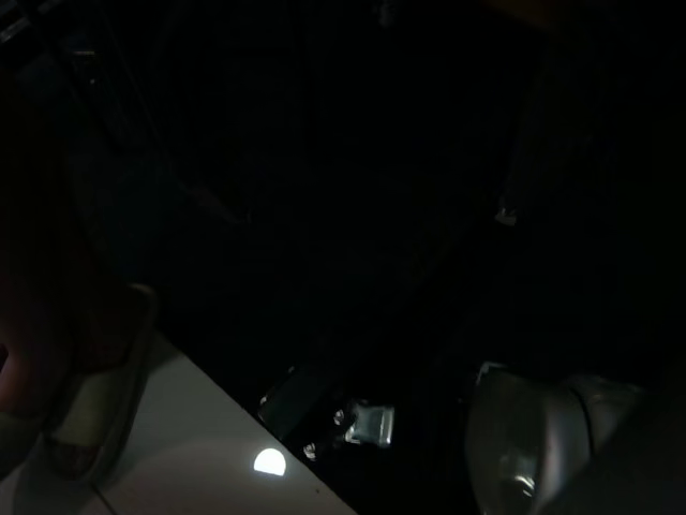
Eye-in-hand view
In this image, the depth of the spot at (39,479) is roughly 52 centimeters.
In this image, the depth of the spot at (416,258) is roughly 57 centimeters.
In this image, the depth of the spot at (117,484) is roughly 51 centimeters.
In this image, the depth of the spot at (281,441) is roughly 50 centimeters.
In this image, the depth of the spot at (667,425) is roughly 11 centimeters.
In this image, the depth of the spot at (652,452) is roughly 11 centimeters.
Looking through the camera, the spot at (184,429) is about 53 centimeters away.
